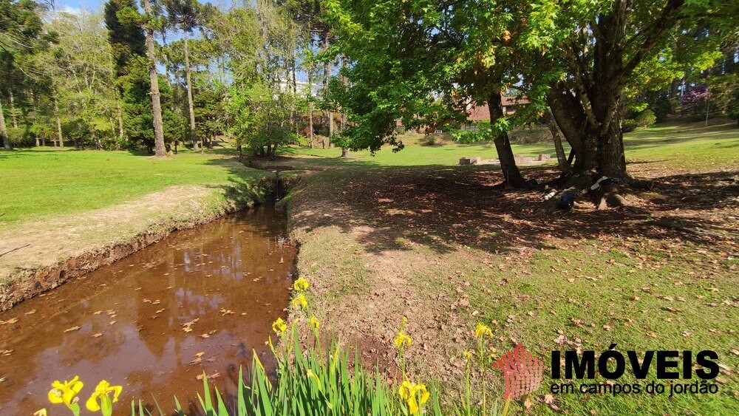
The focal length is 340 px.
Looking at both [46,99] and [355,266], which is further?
[46,99]

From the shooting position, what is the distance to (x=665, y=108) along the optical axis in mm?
38750

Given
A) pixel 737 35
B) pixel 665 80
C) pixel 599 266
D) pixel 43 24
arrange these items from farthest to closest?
pixel 43 24, pixel 665 80, pixel 737 35, pixel 599 266

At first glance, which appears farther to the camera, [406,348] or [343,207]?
[343,207]

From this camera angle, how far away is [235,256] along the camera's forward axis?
8.90 m

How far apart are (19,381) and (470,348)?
5769 mm

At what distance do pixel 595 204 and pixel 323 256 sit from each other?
7.22 metres

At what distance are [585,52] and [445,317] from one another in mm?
9658

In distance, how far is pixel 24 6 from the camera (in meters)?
22.0

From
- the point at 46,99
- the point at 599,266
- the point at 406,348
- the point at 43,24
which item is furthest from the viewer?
the point at 46,99

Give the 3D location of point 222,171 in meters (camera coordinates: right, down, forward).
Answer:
(-8.42, -2.11, 19.17)

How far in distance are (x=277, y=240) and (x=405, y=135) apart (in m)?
41.5

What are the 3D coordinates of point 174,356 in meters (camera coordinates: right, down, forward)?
(-2.78, 2.12, 4.79)

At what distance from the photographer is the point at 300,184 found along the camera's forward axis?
56.4 ft

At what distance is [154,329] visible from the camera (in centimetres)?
550

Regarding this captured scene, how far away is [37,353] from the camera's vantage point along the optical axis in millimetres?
4879

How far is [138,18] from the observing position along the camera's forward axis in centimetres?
2273

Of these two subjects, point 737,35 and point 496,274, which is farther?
point 737,35

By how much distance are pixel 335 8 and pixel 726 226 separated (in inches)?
372

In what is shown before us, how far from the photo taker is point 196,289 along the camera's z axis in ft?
22.9

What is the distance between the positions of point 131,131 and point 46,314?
31351 mm

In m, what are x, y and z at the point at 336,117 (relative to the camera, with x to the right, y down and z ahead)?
(-4.77, -13.19, 48.72)

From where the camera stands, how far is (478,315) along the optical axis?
15.6ft
